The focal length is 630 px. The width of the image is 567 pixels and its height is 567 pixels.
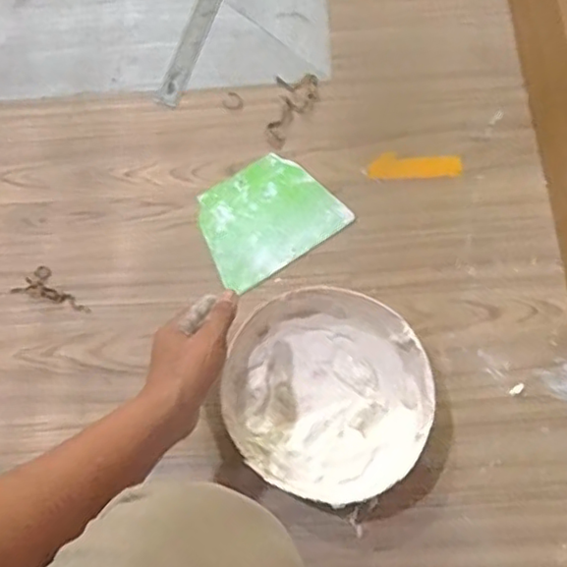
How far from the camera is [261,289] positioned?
2.344 feet

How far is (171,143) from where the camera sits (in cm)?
77.6

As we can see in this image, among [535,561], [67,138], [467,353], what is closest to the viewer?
[535,561]

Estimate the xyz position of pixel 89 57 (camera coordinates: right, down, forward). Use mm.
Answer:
(-254, -297, 813)

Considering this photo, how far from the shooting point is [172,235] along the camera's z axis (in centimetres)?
74.2

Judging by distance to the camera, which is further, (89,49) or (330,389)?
(89,49)

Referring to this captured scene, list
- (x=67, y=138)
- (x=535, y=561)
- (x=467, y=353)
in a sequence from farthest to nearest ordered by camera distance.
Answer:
1. (x=67, y=138)
2. (x=467, y=353)
3. (x=535, y=561)

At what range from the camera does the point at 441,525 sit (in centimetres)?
64.9

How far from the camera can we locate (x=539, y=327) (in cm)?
69.9

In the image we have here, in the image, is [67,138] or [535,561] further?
[67,138]

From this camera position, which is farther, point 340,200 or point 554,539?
point 340,200

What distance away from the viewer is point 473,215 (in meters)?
0.743

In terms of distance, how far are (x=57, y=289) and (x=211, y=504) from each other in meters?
0.460

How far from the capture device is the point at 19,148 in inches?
30.77

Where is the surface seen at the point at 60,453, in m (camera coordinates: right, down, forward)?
(-0.162, 0.123, 0.466)

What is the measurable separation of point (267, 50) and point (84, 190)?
0.299 metres

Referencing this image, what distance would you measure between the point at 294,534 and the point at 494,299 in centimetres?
32.7

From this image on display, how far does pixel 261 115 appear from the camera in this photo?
2.564ft

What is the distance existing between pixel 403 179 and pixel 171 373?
0.390m

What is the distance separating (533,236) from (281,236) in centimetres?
28.7

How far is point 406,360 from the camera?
2.216 ft

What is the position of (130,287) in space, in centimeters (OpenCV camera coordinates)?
(-17.6, 0.4, 72.6)

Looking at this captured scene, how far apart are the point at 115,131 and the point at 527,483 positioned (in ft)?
2.007
